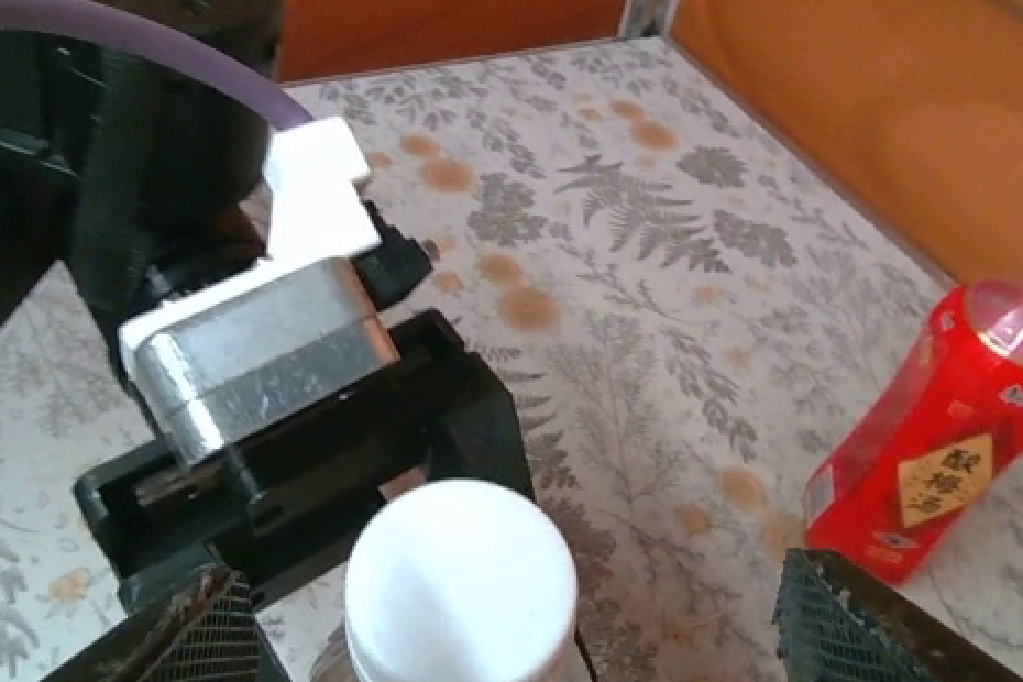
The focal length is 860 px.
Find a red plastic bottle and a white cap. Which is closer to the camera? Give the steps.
Red plastic bottle: at (997, 368), depth ≈ 34.2 cm
White cap: at (460, 575), depth ≈ 14.0 cm
Depths: 14.0 < 34.2
Answer: white cap
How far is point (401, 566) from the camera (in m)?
0.140
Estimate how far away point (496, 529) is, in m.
0.146
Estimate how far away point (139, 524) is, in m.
0.195
